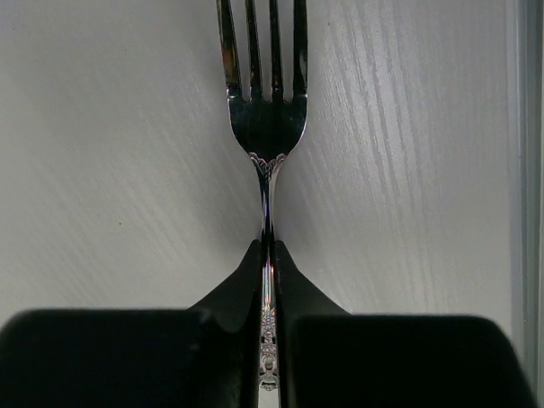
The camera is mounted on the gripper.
Taking depth into account, what's the distance between the point at column 423, row 185 and the point at column 245, row 36? Roughly is fine.
9 cm
Measure the straight-line distance from the point at column 313, row 35 to the point at column 368, row 31. Roughly is fine.
2 cm
How far does the point at column 465, row 290 lie from the point of view of this shot? Roughly is fine.
17 cm
Please tell me whether the point at column 343, row 229 or the point at column 245, row 36 is farther from the camera.
the point at column 343, row 229
Which is farther away in this picture, the point at column 368, row 31 or the point at column 423, row 185?
the point at column 423, row 185
How far into the scene is the point at column 298, row 261, counting from the camera? Roughly is fine.
16 cm
The point at column 313, row 35 — depth? Roughly is fine.
11 cm
